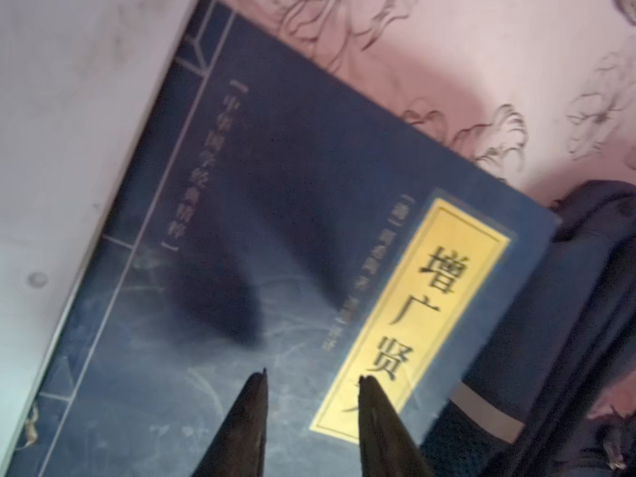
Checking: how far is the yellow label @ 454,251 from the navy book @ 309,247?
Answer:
roughly 50 mm
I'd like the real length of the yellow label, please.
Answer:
90 mm.
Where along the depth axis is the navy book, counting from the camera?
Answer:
About 99 mm.
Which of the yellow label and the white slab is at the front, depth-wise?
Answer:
Looks like the white slab.
